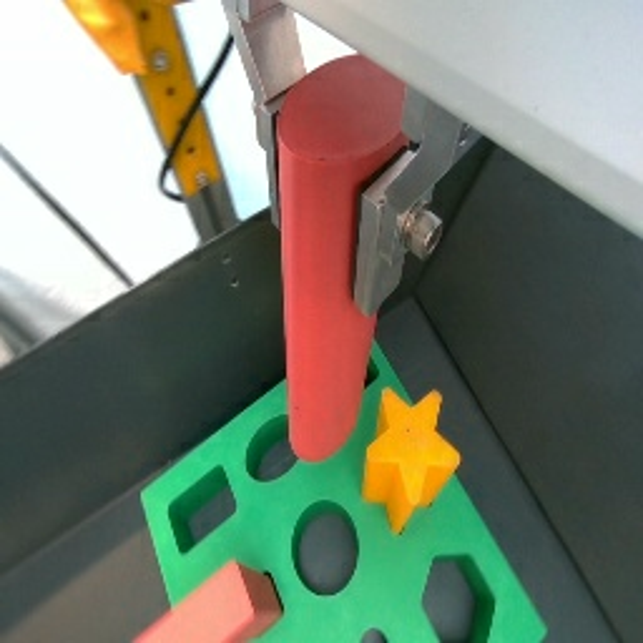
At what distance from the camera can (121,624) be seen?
340 mm

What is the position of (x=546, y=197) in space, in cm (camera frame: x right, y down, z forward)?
(20.1, -8.1, 33.7)

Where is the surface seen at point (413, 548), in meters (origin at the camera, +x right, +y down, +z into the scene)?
(0.076, 0.131, 0.300)

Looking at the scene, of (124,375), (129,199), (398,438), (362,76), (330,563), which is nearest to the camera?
(362,76)

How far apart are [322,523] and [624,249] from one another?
29.8 cm

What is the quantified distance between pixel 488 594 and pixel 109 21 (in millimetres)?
383

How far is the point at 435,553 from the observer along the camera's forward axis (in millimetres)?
298

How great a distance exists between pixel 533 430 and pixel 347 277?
0.936 ft

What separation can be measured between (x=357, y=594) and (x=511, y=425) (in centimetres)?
18.5

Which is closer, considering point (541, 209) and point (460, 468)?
point (541, 209)

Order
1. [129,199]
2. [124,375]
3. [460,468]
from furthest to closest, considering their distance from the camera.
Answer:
1. [129,199]
2. [460,468]
3. [124,375]

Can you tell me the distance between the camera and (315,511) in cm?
33.6

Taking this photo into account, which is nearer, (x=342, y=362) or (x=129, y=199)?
(x=342, y=362)

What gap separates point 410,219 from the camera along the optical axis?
120 millimetres

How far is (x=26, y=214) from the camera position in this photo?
0.31 m

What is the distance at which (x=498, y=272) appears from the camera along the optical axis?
36.9cm

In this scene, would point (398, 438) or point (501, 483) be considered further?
point (501, 483)

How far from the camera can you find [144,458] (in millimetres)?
371

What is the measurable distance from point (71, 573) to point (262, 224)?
0.30 metres

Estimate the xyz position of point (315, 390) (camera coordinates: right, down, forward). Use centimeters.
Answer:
(0.0, 2.5, 19.1)

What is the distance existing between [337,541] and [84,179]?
34.4 centimetres

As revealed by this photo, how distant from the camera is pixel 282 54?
131 mm

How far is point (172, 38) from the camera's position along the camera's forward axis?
25.0 cm
